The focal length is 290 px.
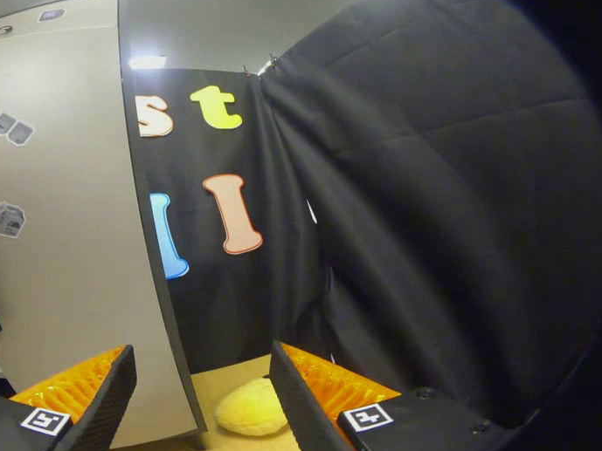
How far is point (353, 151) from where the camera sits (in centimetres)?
88.6

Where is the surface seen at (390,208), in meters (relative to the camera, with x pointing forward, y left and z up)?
(0.824, -0.279, 0.059)

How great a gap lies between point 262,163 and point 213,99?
38.5cm

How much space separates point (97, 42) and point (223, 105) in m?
0.848

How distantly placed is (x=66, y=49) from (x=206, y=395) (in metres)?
0.936

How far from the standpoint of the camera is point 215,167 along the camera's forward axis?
91.1cm

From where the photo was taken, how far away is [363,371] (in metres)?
0.870

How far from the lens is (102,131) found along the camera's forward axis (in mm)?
257

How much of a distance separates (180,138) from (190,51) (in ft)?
2.568

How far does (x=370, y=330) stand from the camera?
0.913 m

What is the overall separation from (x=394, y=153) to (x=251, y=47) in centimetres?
105.2

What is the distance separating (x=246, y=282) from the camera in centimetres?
89.8

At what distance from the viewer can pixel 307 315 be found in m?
1.024

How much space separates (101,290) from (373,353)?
2.953ft

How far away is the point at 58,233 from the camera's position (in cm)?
22.8

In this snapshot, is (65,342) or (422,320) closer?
(65,342)

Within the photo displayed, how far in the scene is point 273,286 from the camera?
0.969 m

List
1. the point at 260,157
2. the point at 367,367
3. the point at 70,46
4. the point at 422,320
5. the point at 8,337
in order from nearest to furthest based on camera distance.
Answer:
the point at 8,337 < the point at 70,46 < the point at 422,320 < the point at 367,367 < the point at 260,157

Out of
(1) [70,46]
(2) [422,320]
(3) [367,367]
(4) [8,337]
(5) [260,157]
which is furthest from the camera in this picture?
(5) [260,157]

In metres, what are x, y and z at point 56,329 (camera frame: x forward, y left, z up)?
(0.219, 0.288, -0.154)

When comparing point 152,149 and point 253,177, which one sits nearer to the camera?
point 152,149

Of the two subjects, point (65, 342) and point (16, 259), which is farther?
point (65, 342)

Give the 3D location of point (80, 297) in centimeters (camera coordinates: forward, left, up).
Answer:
(24.4, 25.6, -10.2)
